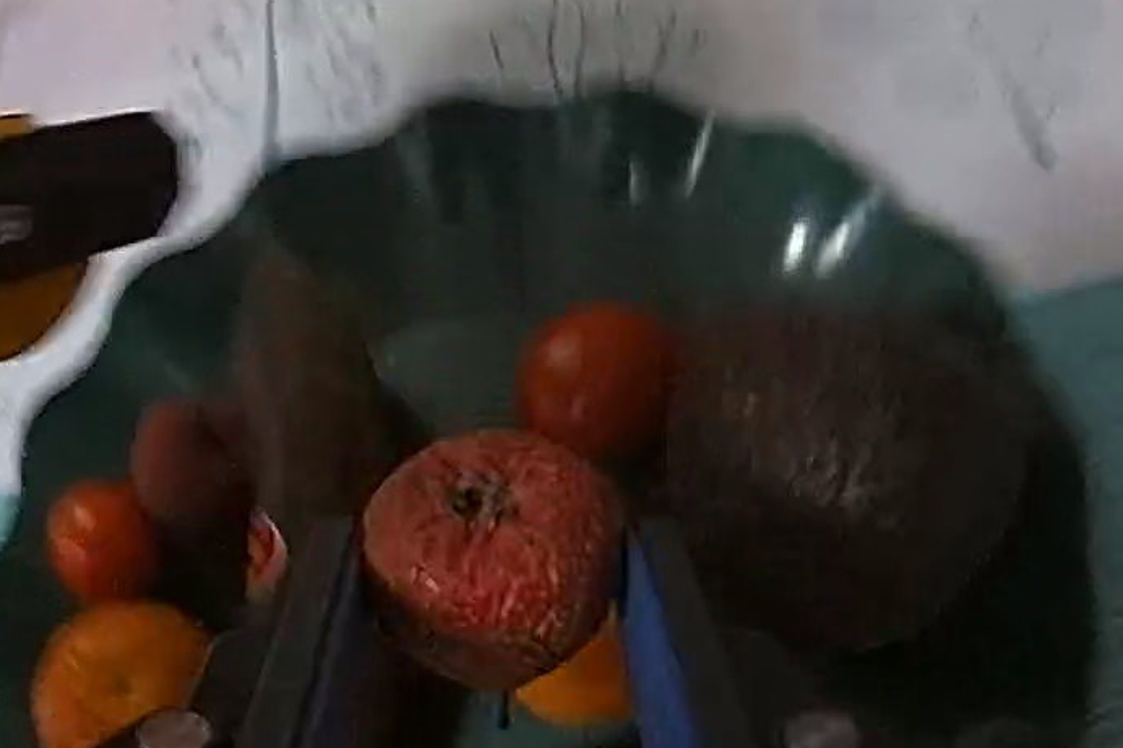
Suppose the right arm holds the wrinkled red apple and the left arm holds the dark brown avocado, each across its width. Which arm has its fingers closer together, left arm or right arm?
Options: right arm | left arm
right arm
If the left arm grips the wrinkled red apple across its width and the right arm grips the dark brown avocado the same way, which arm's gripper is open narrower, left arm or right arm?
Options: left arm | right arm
left arm
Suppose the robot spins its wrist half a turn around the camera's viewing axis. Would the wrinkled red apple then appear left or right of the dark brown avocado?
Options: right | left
right
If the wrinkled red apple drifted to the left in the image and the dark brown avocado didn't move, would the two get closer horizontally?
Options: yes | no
no
